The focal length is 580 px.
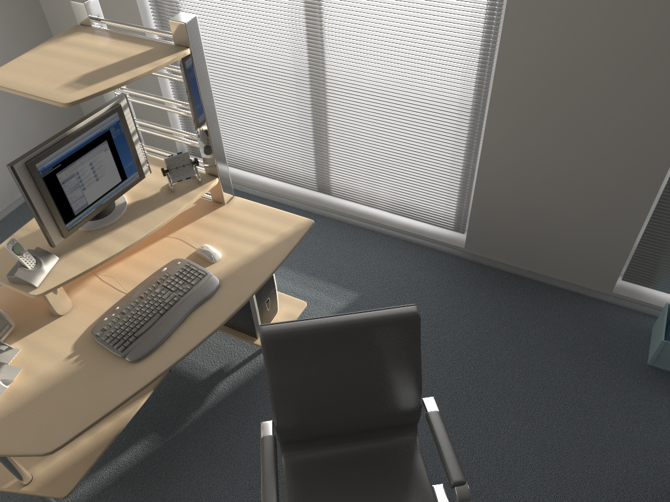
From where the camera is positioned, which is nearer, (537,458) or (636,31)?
(636,31)

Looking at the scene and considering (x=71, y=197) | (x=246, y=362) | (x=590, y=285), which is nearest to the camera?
(x=71, y=197)

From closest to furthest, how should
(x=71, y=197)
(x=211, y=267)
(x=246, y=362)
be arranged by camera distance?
(x=71, y=197), (x=211, y=267), (x=246, y=362)

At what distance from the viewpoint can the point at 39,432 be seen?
1851mm

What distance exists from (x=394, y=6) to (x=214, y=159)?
3.53ft

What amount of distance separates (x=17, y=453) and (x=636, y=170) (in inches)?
103

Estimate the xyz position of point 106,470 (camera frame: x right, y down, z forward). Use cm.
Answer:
(-99, 95, 251)

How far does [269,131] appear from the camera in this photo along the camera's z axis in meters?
3.49

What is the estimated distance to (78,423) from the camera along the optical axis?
1.87 metres

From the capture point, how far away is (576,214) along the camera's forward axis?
2834mm

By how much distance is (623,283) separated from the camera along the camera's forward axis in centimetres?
309

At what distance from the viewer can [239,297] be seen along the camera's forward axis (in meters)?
2.22

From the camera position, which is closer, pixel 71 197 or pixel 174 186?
pixel 71 197

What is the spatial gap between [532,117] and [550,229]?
638 mm

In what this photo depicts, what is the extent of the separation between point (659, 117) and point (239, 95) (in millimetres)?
2185

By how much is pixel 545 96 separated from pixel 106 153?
1831mm

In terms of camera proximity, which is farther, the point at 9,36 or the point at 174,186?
the point at 9,36

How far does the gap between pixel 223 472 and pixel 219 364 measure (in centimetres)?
56

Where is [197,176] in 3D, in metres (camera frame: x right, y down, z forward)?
(-0.59, -0.32, 2.49)

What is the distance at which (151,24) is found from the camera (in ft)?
11.0

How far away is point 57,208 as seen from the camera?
2098 mm

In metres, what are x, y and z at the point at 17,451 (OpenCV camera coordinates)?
(-0.99, 0.63, 1.81)

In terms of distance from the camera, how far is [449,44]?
2.62 metres
